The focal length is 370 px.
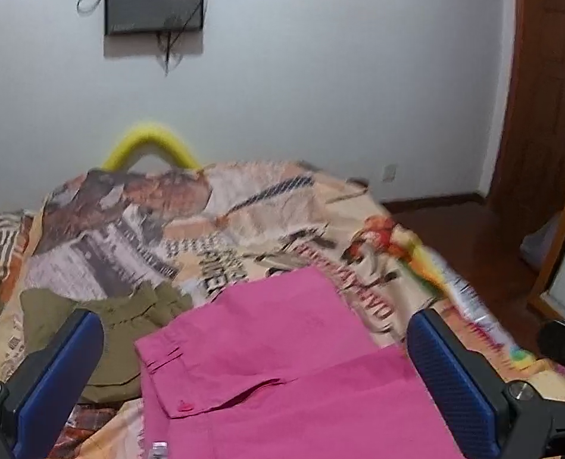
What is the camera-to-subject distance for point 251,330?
0.462 metres

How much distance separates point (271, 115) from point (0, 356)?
145.7 cm

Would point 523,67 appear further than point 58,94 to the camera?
Yes

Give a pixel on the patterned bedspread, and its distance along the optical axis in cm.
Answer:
[230,236], 75.7 cm

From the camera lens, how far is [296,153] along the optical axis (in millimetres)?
1751

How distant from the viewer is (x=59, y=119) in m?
1.287

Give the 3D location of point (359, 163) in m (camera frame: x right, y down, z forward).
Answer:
(0.416, -0.349, 1.910)

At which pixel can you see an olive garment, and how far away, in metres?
[111, 331], 0.488 metres

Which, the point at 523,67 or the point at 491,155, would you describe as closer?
the point at 523,67

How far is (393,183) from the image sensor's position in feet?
6.763

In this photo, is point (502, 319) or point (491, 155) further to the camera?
point (491, 155)

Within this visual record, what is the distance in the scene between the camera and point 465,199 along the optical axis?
2346 millimetres

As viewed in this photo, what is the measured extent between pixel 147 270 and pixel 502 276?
5.459ft

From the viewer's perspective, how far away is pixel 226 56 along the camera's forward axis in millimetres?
1419

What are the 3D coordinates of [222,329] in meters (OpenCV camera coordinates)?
(-0.077, 0.131, 0.463)

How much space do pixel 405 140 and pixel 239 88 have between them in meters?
0.993

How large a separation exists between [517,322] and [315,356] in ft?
4.286

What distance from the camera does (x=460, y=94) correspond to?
1.933m

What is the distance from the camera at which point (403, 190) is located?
211.9cm
